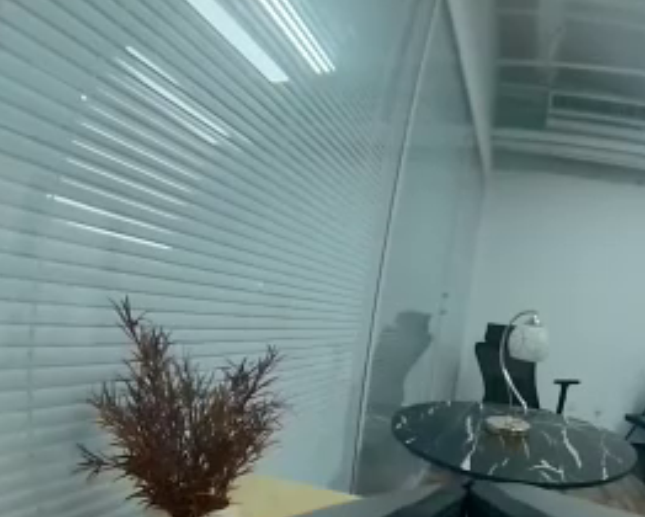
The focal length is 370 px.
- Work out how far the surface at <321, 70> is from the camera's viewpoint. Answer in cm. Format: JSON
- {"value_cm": 80.5}
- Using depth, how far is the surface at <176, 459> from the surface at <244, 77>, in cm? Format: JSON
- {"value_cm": 55.7}
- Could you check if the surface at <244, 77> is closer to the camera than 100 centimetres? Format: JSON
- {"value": true}
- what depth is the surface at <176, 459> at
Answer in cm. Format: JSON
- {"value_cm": 35.3}
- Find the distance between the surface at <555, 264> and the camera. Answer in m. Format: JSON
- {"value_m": 2.850}
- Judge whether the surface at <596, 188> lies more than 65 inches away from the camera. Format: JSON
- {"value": true}
